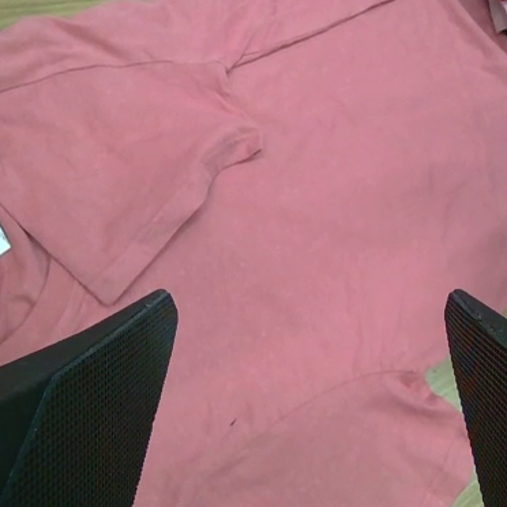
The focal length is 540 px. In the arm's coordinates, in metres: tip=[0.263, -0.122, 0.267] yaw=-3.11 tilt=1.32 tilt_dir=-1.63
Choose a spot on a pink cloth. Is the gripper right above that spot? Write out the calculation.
Pink cloth: at (424, 168)
Going straight down, the gripper lands at: (193, 403)
Gap right in the image: about 0.193 m
Gap up in the image: about 0.225 m
Image right, in the arm's axes = (cos(yaw), sin(yaw)) = (cos(-3.11), sin(-3.11)) = (-1.000, -0.032)
Image up, in the arm's axes = (-sin(yaw), cos(yaw)) = (0.032, -1.000)
Move = gap right * image right + gap up * image up = 0.193 * (-1.000, -0.032) + 0.225 * (0.032, -1.000) = (-0.186, -0.231) m
Goal = tip + move = (0.263, -0.122) + (-0.186, -0.231) = (0.077, -0.353) m
Length of the move = sqrt((-0.186)^2 + (-0.231)^2) = 0.297 m
Lined up (within 0.02 m)? 0.297 >= 0.02, so no
